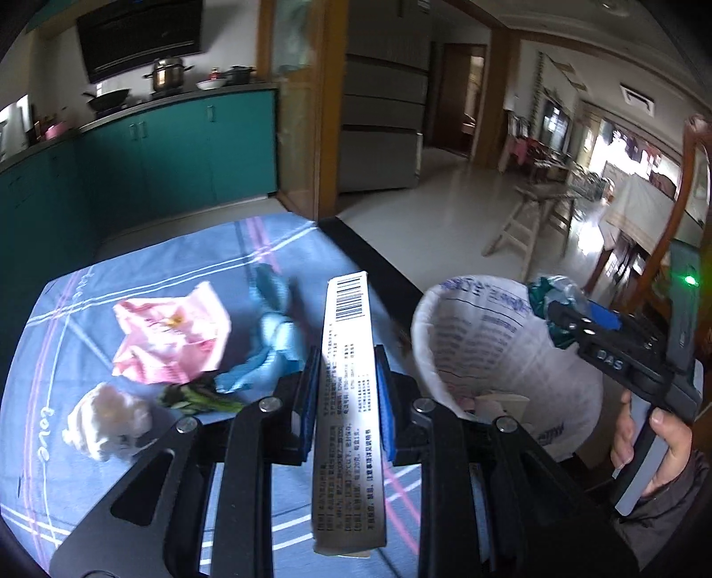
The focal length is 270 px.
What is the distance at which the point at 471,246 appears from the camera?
1.43 m

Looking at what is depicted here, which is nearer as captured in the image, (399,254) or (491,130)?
(399,254)

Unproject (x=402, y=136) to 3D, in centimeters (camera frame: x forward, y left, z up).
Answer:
(172.1, -41.5, 107.0)

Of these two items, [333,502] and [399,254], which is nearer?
[333,502]

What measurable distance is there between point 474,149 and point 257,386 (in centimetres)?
448.2

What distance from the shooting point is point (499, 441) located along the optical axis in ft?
0.19

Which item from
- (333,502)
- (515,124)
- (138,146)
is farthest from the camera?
(515,124)

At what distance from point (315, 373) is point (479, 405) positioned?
0.38 metres

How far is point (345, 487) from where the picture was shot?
0.07 metres

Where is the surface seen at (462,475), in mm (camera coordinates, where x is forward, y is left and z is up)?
(48, -27, -44)

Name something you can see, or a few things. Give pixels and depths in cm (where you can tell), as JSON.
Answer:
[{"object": "long box", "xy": [349, 391], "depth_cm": 9.8}, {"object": "bench", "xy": [67, 467]}, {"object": "lined bin", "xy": [472, 338], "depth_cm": 40.5}]

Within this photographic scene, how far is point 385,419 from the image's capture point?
8.1 cm

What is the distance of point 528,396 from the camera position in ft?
1.17

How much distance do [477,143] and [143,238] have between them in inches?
170.06

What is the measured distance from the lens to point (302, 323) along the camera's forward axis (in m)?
0.27

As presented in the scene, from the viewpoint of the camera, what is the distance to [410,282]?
1120 mm

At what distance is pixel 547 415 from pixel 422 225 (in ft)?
4.63

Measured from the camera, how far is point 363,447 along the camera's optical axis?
0.257 feet
